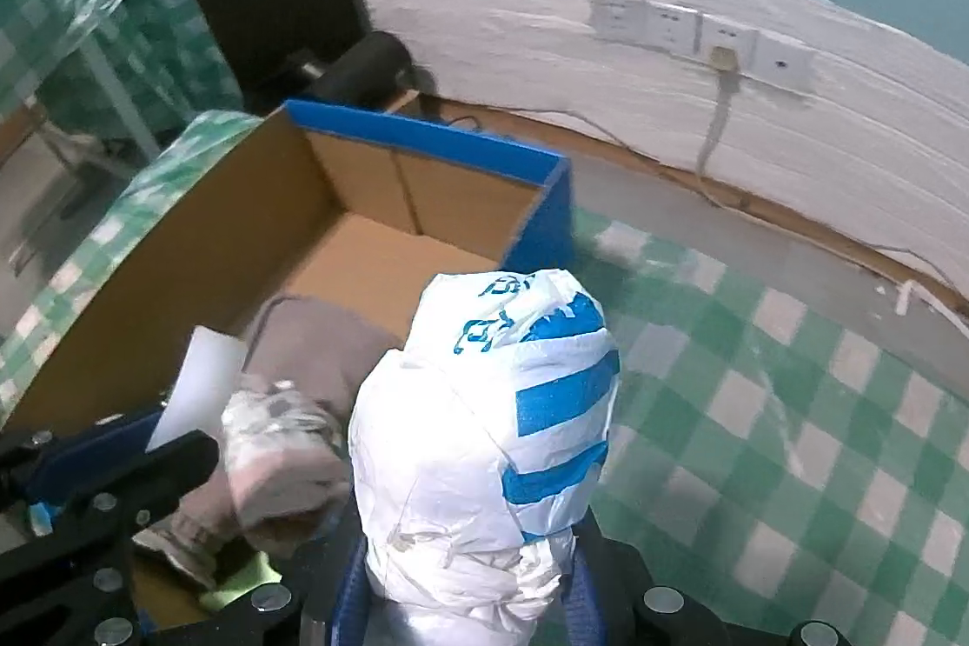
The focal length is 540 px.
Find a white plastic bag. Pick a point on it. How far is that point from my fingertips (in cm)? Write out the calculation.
Where the fingertips would meet: at (470, 512), depth ≈ 12.9 cm
White plastic bag: at (481, 430), depth ≈ 8.4 cm
Forward = object depth - fingertip depth = 8.4 - 12.9 = -4.5 cm
Right of the fingertips ≈ 0.1 cm
Down from the fingertips ≈ -2.6 cm
Distance = √(forward² + right² + down²) = √((-4.5)² + 0.1² + (-2.6)²) = 5.2 cm
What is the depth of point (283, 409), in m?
0.242
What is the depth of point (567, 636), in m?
0.236
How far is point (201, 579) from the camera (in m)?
0.246
